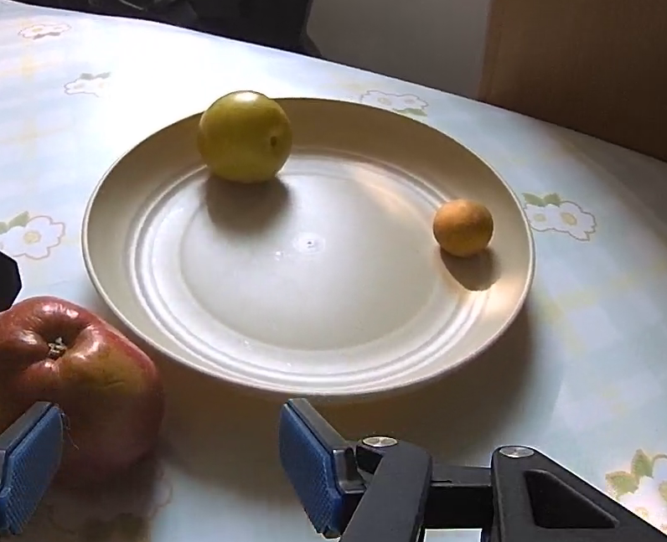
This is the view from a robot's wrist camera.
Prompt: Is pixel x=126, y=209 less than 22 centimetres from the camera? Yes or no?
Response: no

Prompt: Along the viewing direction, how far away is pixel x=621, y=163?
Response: 38.1 centimetres

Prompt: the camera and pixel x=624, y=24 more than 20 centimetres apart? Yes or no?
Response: yes

